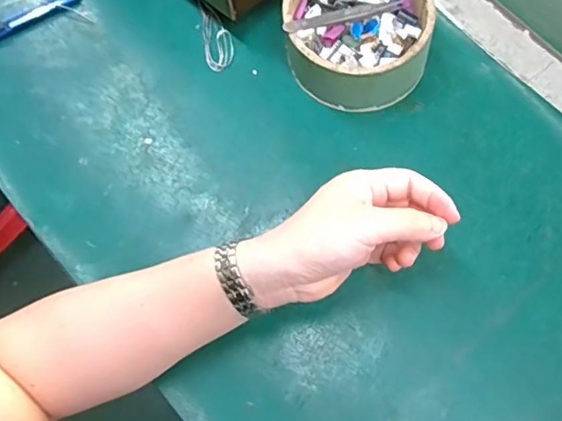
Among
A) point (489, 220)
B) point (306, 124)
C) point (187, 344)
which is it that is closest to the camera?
point (187, 344)

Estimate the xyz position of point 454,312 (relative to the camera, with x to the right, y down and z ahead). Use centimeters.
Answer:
(13.4, 7.8, 37.7)

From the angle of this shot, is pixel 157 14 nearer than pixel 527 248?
No

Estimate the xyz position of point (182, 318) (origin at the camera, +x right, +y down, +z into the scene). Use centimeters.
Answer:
(-6.2, 7.0, 33.5)

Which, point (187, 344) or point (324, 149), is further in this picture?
point (324, 149)

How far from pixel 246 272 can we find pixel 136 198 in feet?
0.532

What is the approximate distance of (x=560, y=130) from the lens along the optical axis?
0.415 m

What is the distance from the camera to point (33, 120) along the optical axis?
0.481 m

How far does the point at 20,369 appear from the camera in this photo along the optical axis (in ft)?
1.123

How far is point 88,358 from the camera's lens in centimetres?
34.4

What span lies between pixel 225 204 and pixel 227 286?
0.387 ft

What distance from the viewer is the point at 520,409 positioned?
0.345 m

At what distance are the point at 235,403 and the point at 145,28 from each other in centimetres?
34.5

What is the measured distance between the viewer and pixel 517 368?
1.169 ft

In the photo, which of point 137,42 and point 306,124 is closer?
point 306,124

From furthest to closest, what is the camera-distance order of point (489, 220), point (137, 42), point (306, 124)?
point (137, 42)
point (306, 124)
point (489, 220)

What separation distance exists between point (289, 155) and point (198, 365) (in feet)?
0.602

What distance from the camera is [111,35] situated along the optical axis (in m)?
0.510

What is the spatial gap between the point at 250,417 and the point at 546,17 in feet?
1.533

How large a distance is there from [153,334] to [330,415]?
0.138 m

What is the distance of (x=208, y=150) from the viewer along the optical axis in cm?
45.4

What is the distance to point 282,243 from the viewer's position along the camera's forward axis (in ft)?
1.048

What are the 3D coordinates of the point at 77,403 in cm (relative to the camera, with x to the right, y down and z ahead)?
(-13.8, 13.3, 36.2)
